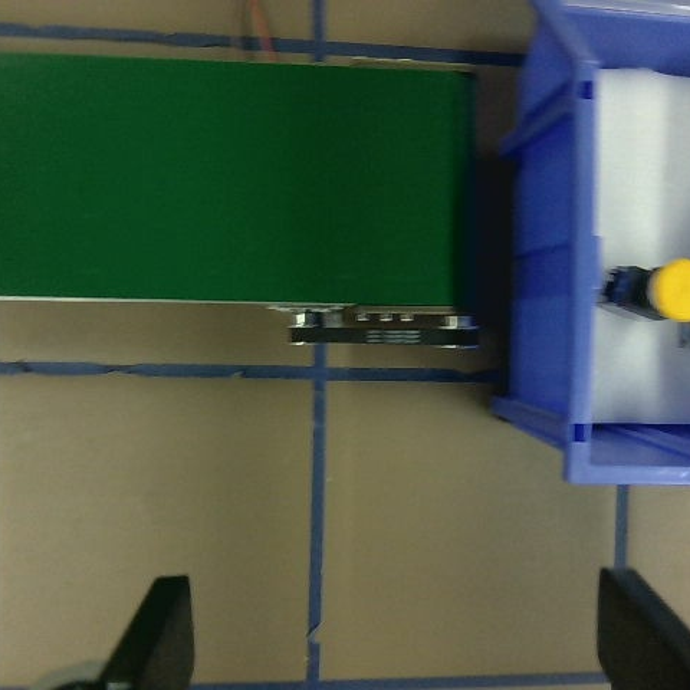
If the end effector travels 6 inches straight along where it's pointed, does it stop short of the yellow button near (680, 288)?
Yes
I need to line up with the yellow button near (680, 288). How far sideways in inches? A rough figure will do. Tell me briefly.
8 inches right, more or less.
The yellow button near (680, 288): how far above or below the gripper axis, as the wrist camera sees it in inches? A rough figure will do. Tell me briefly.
Approximately 3 inches up.
